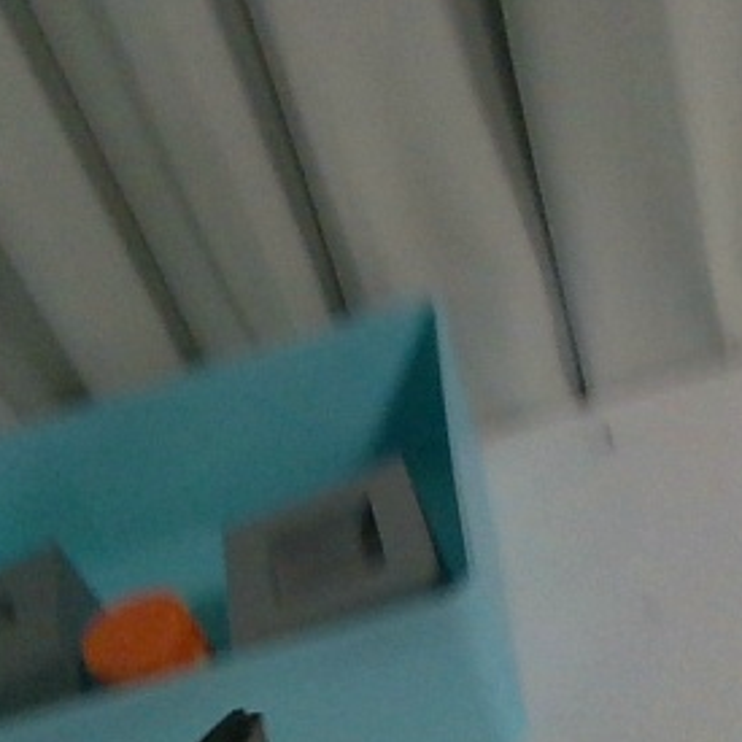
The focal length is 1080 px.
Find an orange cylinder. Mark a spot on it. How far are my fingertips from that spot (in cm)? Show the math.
Where the fingertips would meet: at (576, 720), depth ≈ 10.0 cm
Orange cylinder: at (138, 635), depth ≈ 45.1 cm
Forward = object depth − fingertip depth = 45.1 − 10.0 = 35.1 cm
Right of the fingertips ≈ -15.7 cm
Down from the fingertips ≈ 4.3 cm
Distance = √(forward² + right² + down²) = √(35.1² + (-15.7)² + 4.3²) = 38.7 cm
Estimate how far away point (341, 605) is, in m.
0.430
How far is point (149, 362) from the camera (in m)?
0.590
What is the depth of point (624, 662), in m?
0.477
